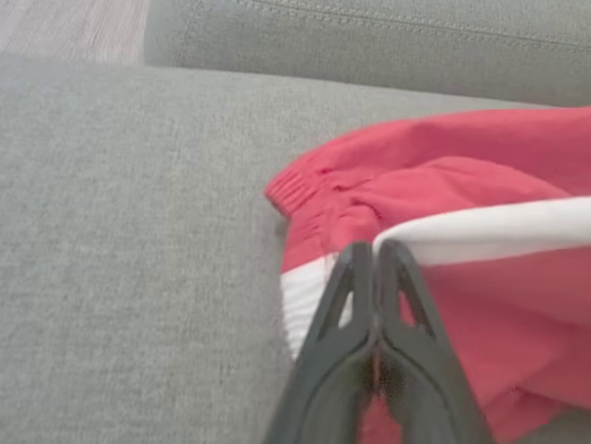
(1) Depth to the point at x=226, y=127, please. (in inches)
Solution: approximately 9.6 inches
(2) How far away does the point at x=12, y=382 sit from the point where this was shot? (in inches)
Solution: approximately 6.3 inches
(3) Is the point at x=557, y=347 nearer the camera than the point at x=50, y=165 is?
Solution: yes
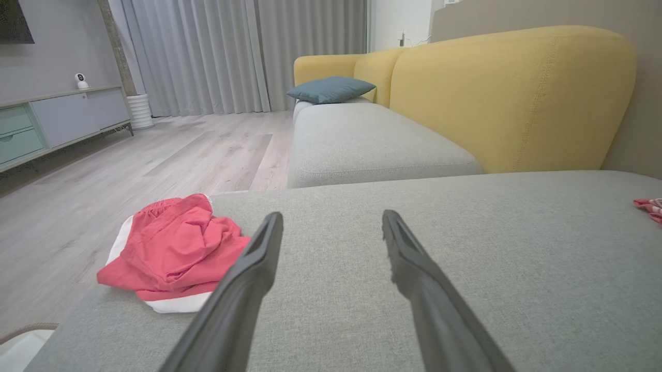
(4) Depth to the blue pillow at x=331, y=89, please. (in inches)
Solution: approximately 66.2 inches
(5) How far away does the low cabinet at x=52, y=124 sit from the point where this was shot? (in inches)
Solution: approximately 66.6 inches
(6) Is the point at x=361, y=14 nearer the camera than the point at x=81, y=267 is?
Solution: no
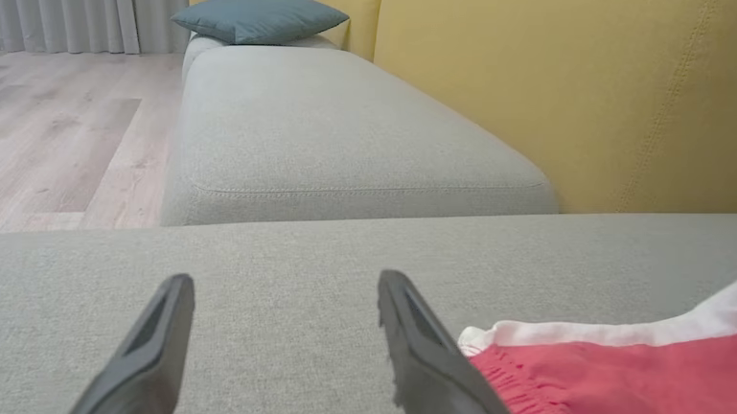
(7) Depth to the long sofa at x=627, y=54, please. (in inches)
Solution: approximately 26.9 inches
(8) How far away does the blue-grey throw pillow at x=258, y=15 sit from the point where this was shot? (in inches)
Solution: approximately 62.4 inches
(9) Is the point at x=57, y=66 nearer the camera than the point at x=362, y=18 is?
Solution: no
